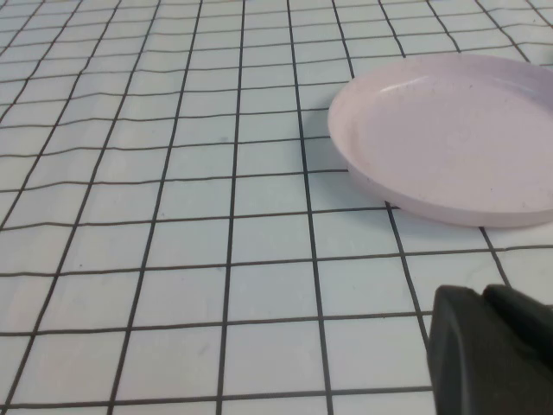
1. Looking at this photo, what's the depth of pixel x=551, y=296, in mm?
It's 254 millimetres away.
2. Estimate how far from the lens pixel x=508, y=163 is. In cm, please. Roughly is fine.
33 centimetres from the camera.
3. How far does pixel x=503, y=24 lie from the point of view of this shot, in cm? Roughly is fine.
Roughly 48 centimetres from the viewpoint.
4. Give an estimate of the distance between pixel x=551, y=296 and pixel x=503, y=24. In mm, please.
About 319 millimetres.
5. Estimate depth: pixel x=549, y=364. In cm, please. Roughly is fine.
About 8 centimetres.
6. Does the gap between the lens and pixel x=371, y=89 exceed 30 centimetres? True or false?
True
